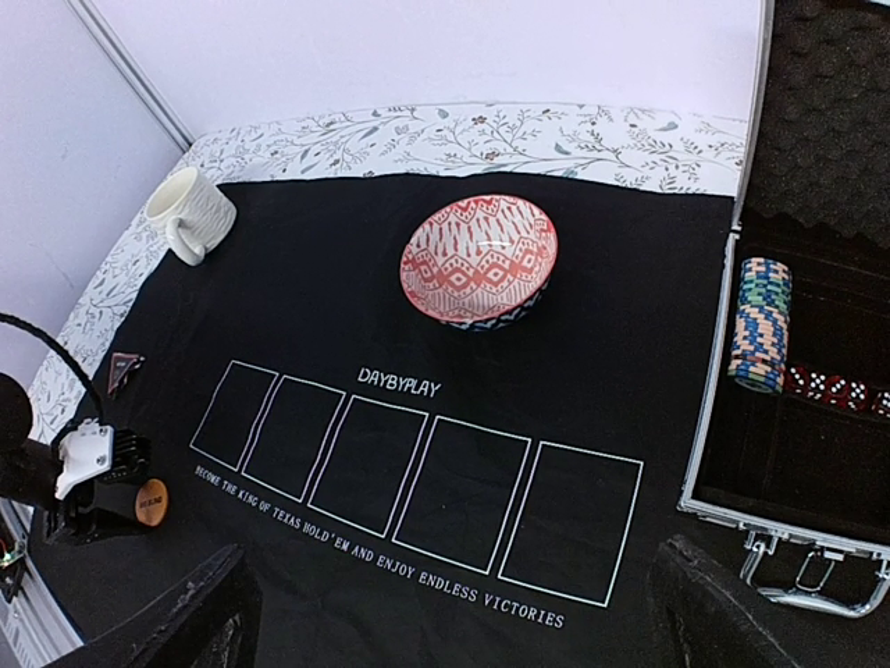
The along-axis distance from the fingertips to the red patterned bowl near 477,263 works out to 31 cm.
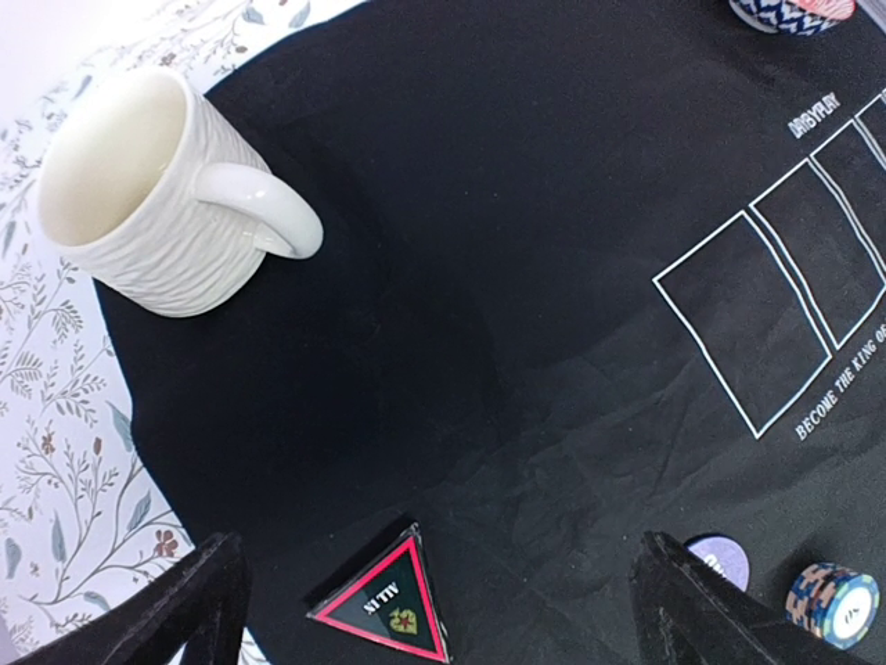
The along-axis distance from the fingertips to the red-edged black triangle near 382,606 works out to 5 cm.
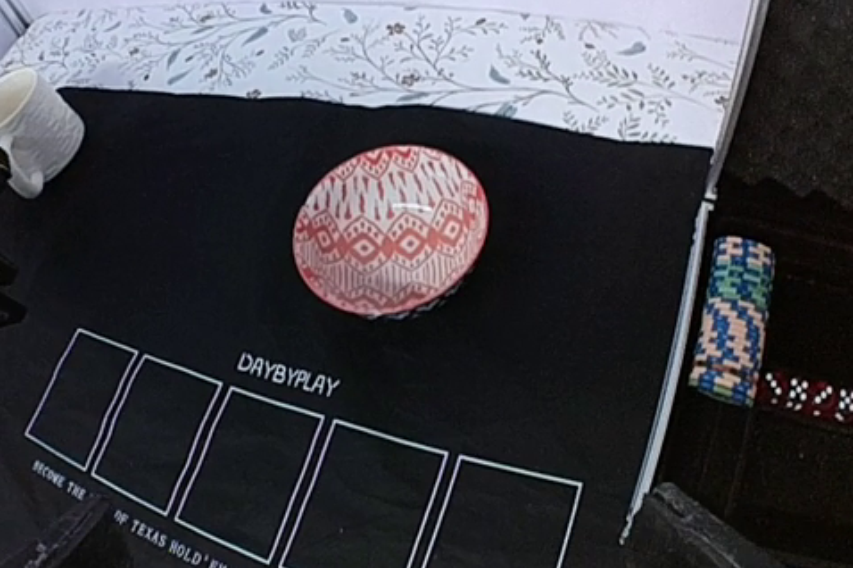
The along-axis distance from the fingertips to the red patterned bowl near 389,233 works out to 30 cm.
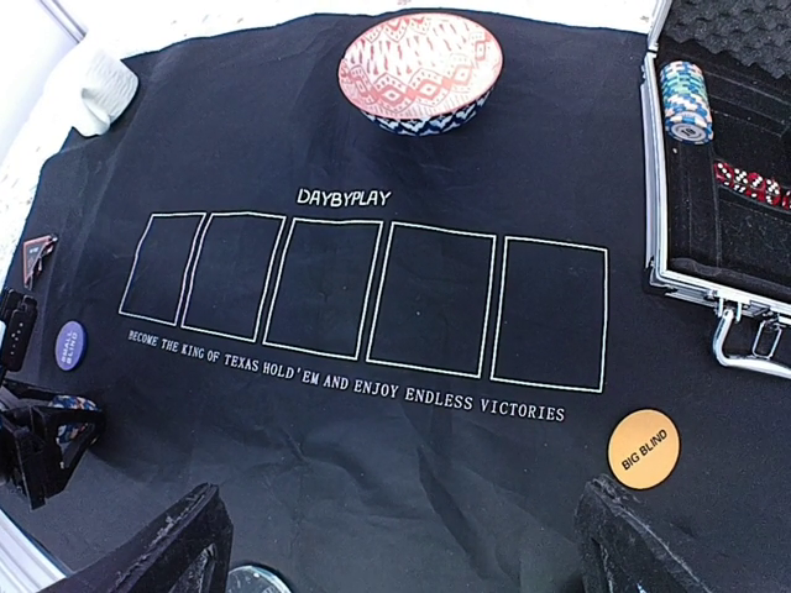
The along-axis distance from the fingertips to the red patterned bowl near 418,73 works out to 30 cm.
